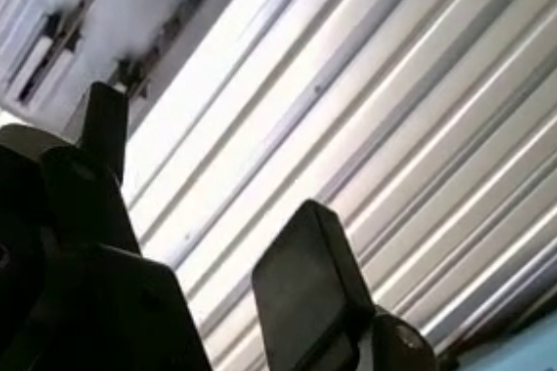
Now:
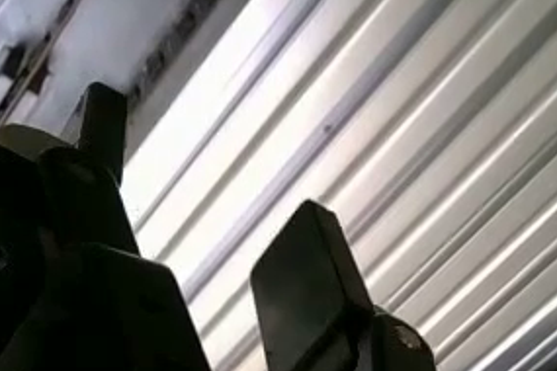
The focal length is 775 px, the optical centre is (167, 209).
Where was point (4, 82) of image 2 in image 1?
[45, 42]
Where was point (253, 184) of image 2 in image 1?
[254, 135]
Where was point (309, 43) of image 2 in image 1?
[303, 10]
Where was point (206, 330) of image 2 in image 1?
[213, 268]
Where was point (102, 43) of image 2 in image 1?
[126, 11]
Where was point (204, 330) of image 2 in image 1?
[211, 268]
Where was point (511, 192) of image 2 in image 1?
[477, 143]
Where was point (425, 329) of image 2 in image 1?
[405, 267]
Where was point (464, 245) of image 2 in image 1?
[437, 191]
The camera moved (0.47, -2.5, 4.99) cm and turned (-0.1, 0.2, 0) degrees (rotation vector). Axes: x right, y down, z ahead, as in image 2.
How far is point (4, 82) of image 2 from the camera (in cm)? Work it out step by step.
Match in image 1: (45, 42)
Lens distortion: small
Corrected for the turn = (45, 42) rotated by (0.1, -0.2, 0) degrees = (42, 40)
Disparity in y = 40 - 82 = -42 px
Pixels from centre = 40 - 209 = -169 px
Depth = (focal length * move down - pixels from centre * move ahead) / disparity = (775 * (-2.5) - (-169) * 4.99) / (-42) = (-1937.5 - (-843.31)) / (-42) = -1094.19 / (-42) = 26.1 cm
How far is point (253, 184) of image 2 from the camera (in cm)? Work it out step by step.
Match in image 1: (254, 135)
Lens distortion: small
Corrected for the turn = (254, 135) rotated by (0.1, -0.2, 0) degrees = (251, 134)
Disparity in y = 134 - 184 = -50 px
Pixels from centre = 134 - 209 = -75 px
Depth = (focal length * move down - pixels from centre * move ahead) / disparity = (775 * (-2.5) - (-75) * 4.99) / (-50) = (-1937.5 - (-374.25)) / (-50) = -1563.25 / (-50) = 31.3 cm
